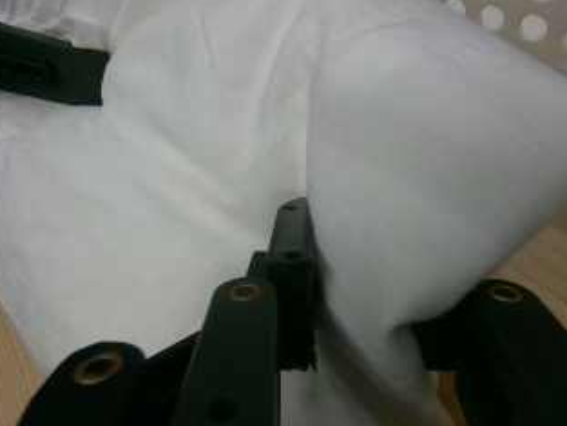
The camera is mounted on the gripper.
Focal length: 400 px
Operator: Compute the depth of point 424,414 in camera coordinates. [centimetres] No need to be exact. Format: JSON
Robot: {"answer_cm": 8}
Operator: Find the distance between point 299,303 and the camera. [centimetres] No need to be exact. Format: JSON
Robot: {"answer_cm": 8}
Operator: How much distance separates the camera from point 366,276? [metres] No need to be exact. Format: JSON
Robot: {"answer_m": 0.08}
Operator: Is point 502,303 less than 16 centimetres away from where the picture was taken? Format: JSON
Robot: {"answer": true}
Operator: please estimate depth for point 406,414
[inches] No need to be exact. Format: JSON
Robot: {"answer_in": 3}
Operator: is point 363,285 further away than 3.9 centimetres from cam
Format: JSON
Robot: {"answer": true}
